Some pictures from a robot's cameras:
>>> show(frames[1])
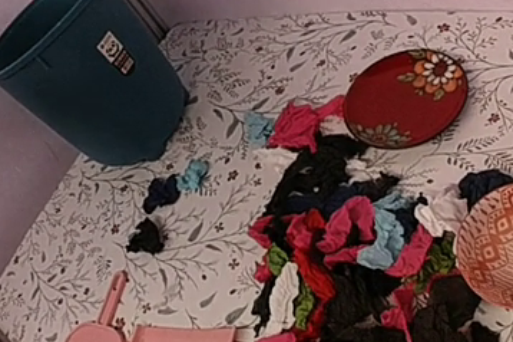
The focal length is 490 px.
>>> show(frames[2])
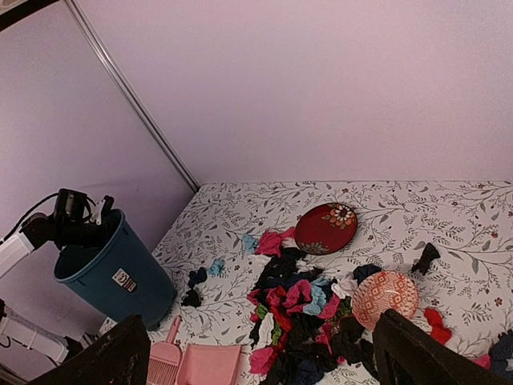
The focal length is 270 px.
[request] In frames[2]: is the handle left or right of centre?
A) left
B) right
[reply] A
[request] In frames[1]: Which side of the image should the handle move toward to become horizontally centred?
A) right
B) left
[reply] A
